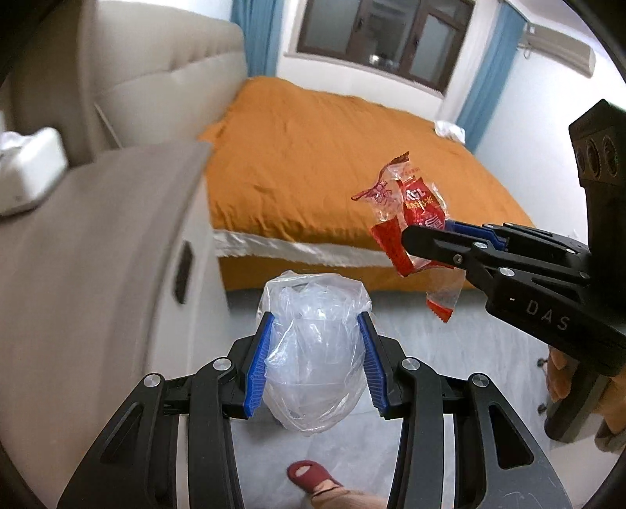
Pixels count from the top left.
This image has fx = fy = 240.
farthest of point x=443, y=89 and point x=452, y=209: point x=443, y=89
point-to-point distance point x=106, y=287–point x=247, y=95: 1.468 m
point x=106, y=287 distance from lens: 0.152 m
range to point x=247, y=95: 1.166 m
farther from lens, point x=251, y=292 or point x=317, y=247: point x=251, y=292
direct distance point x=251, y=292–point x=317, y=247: 0.463 m
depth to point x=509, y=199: 1.145 m
